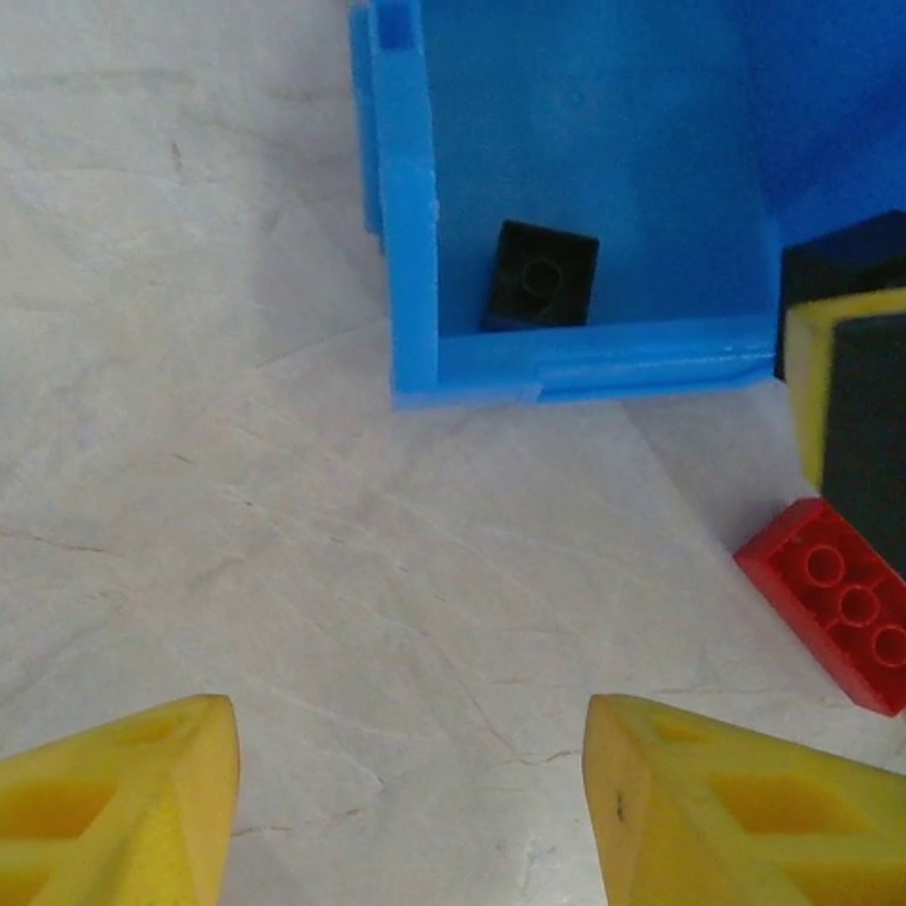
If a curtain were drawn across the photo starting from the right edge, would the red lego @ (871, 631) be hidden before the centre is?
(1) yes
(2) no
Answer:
(1) yes
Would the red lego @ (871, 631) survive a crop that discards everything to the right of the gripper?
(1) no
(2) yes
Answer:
(1) no
